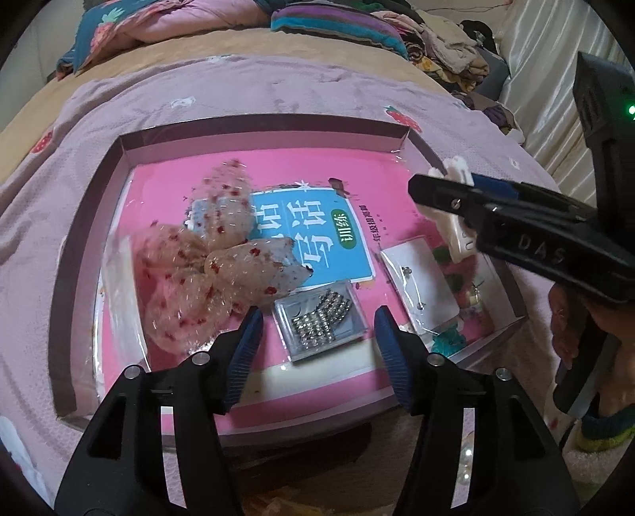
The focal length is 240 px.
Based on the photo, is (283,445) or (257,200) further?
(257,200)

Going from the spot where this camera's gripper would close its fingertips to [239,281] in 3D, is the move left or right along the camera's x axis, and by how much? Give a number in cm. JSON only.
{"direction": "left", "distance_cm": 3.7}

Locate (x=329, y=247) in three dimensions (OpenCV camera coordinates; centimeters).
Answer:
(0.8, -0.4, 16.8)

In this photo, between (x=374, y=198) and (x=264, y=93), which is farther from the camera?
(x=264, y=93)

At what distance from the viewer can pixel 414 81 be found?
1.711 feet

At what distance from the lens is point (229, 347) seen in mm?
84

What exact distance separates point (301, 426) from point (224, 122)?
22.8 centimetres

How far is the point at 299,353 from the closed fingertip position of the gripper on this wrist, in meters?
0.023

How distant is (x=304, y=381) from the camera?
0.121 metres

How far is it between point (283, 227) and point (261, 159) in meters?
0.081

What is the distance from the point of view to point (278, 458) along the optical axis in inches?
3.67

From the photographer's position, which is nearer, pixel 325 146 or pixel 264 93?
pixel 325 146

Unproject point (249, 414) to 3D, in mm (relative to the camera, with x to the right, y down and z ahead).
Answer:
(-36, 84, 104)

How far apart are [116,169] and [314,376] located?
22.8 cm

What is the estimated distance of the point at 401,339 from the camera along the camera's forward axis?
8.9cm

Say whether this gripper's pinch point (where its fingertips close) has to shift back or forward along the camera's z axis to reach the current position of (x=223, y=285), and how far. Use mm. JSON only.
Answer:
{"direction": "back", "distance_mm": 18}

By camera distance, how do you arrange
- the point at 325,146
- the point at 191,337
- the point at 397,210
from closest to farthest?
the point at 191,337
the point at 397,210
the point at 325,146

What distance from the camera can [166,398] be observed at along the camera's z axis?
0.197 ft

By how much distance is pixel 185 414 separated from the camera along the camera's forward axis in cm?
4.9

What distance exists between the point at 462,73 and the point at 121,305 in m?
1.900

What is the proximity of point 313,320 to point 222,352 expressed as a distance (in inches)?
2.07

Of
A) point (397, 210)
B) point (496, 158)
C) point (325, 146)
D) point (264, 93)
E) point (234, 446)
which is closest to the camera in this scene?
point (234, 446)

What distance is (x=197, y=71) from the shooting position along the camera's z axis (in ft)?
0.969

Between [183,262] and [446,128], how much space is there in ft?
1.403

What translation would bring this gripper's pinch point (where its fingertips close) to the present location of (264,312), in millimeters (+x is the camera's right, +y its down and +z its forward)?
(-30, -1, 5)

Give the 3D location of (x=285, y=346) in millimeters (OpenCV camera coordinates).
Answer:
(-16, 47, 117)

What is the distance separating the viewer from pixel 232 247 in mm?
121
